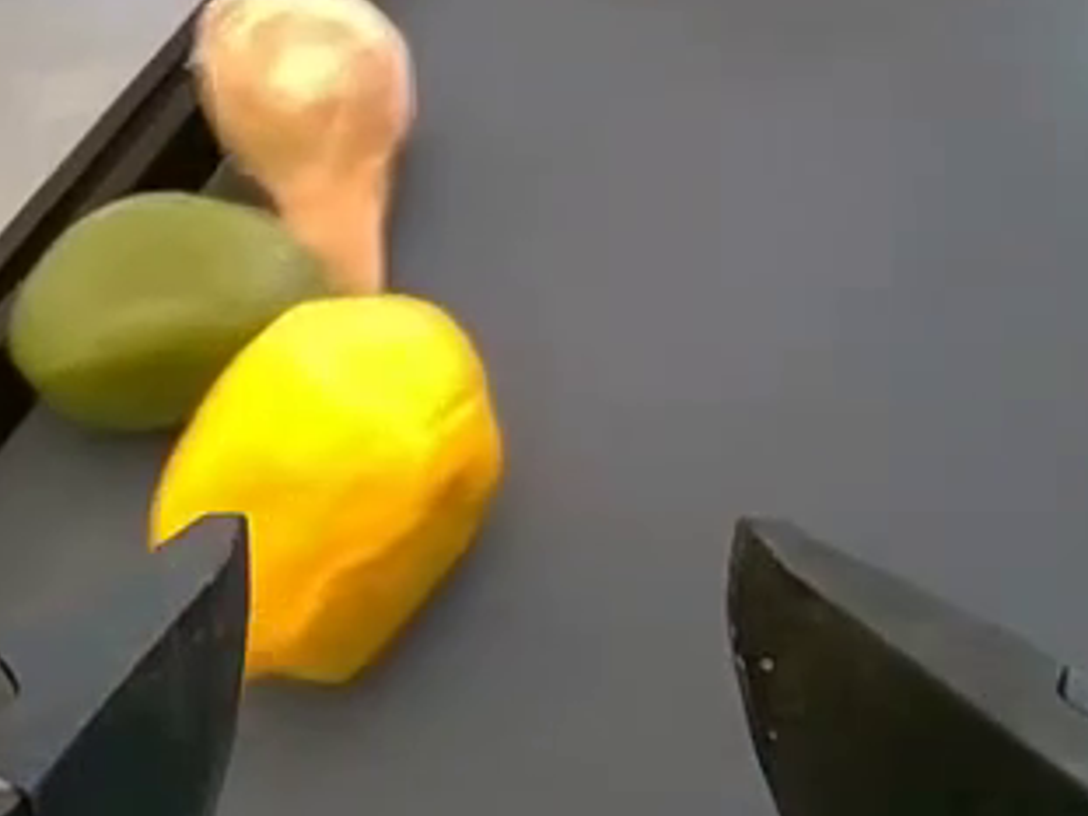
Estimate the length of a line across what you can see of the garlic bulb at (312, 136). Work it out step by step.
True size ≈ 4.0 cm
Opposite edges: (215, 136), (407, 136)
Size in the image = 407 - 215 = 192 px
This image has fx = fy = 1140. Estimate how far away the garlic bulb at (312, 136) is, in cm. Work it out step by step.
Depth = focal length · true size / size in the image = 1140 · 4.0 / 192 = 23.8 cm
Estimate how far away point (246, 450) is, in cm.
17.0
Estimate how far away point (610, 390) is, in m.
0.21
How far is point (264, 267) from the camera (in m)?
0.20
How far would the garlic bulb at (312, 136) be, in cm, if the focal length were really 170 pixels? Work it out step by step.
Depth = focal length · true size / size in the image = 170 · 4.0 / 192 = 3.5 cm
